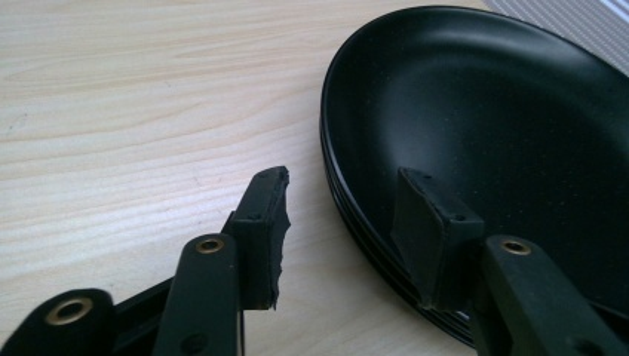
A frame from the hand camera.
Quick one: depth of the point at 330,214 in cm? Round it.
18
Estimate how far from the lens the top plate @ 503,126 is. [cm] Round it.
21
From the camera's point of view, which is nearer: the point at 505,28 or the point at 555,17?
point at 505,28
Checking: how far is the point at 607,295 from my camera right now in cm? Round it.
15
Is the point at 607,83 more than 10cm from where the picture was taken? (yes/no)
Yes
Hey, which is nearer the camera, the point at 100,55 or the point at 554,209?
point at 554,209
